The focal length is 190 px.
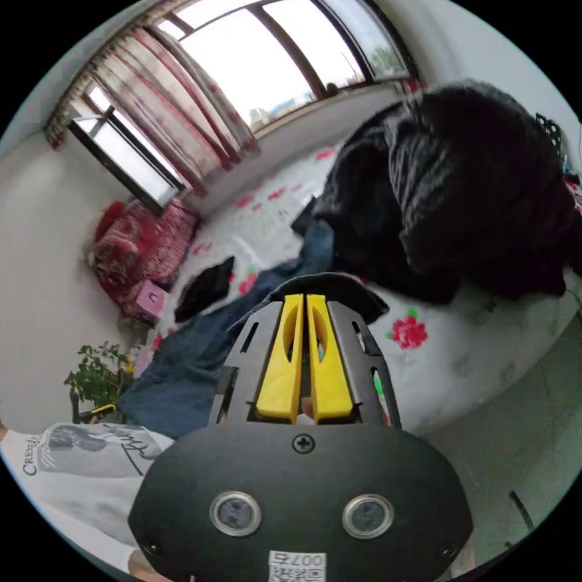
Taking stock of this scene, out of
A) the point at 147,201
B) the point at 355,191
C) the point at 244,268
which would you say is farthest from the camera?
the point at 147,201

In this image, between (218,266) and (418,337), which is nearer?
(418,337)

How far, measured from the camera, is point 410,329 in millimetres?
401

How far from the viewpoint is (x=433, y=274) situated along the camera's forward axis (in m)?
0.399

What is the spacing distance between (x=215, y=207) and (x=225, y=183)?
0.342 m

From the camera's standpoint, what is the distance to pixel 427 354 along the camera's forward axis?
0.347m

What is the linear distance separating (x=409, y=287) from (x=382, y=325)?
0.128m

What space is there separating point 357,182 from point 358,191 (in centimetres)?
3.9

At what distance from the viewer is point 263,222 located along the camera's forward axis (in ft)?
3.878

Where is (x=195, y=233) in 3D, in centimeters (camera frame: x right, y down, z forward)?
(-108.7, -66.1, 191.1)

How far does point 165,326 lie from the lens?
3.826 feet

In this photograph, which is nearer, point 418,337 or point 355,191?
point 418,337

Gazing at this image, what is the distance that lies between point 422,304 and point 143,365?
166.7 centimetres

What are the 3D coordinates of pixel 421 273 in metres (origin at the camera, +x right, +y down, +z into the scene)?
(0.343, -0.049, 0.418)

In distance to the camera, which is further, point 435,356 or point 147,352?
point 147,352

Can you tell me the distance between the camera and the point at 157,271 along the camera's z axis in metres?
1.376

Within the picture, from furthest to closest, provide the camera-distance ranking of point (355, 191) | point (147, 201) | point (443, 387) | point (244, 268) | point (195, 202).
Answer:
point (195, 202) > point (147, 201) > point (244, 268) > point (355, 191) > point (443, 387)

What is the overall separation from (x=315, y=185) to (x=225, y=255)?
2.502 feet

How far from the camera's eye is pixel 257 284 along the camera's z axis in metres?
0.770

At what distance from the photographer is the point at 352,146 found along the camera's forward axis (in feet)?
1.864

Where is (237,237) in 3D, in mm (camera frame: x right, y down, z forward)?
(-376, -381, 1260)

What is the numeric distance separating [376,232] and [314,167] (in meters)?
1.160

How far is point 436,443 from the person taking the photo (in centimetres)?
22.9
